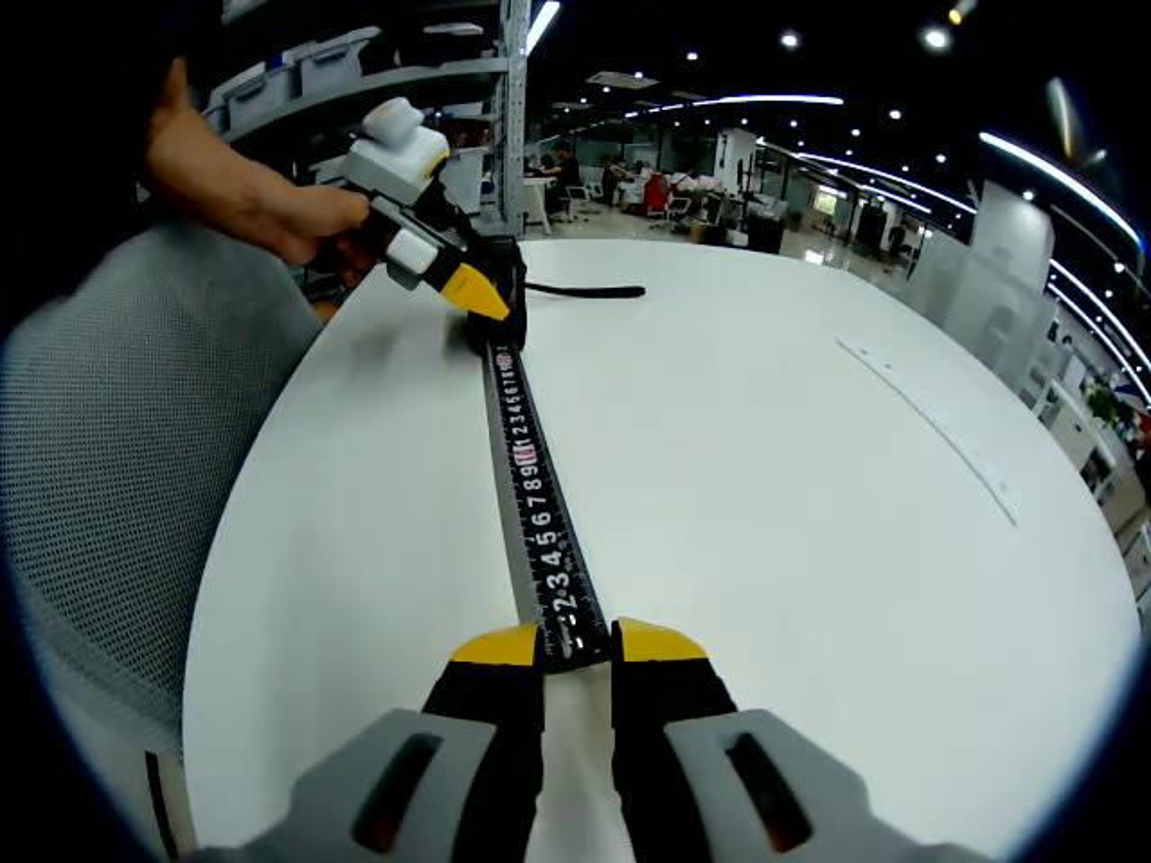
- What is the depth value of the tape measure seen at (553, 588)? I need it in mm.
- The tape measure seen at (553, 588) sits about 136mm away.
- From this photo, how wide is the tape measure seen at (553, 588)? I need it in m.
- It measures about 0.030m.
